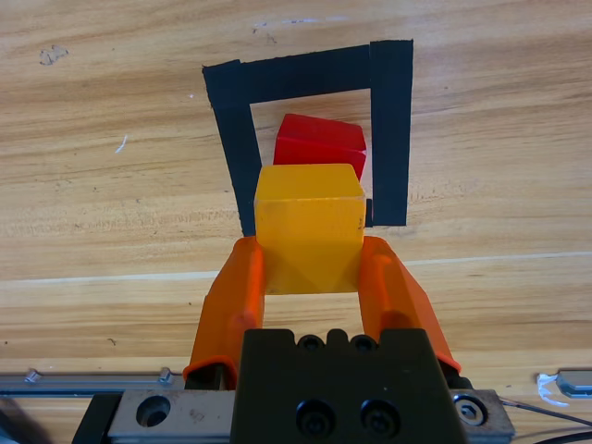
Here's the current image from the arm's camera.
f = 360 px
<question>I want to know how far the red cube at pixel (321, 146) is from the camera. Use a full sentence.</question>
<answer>Measured from the camera, the red cube at pixel (321, 146) is 15.6 cm away.</answer>
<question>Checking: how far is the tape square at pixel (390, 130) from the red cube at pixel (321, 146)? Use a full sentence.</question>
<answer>As the crow flies, the tape square at pixel (390, 130) to the red cube at pixel (321, 146) is 5.5 cm.</answer>
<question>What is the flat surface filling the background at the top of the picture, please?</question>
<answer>A wooden tabletop.</answer>
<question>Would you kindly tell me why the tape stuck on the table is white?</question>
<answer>The tape is actually black.</answer>
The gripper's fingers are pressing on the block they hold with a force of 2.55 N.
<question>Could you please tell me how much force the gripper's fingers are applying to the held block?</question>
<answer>The gripper's fingers are applying a force of 2.55 N.</answer>
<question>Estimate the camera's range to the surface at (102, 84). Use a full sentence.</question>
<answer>The camera's distance to the surface at (102, 84) comes out to 19.0 cm.</answer>
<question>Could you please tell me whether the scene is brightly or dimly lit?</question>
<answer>Brightly lit.</answer>
